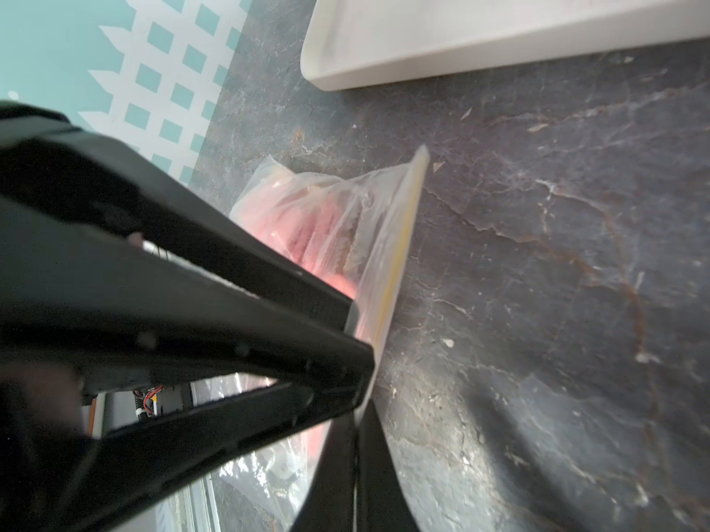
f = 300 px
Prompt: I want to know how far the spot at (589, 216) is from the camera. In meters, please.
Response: It's 0.098 meters away.

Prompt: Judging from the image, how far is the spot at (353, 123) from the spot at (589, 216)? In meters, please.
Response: About 0.148 meters.

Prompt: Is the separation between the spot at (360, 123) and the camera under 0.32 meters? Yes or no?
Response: yes

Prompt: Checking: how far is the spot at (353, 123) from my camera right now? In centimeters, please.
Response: It's 19.9 centimeters away.

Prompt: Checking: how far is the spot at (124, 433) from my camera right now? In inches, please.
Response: It's roughly 2.4 inches from the lens.

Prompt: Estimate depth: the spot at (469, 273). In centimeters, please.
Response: The camera is 12.3 centimeters from the spot at (469, 273).

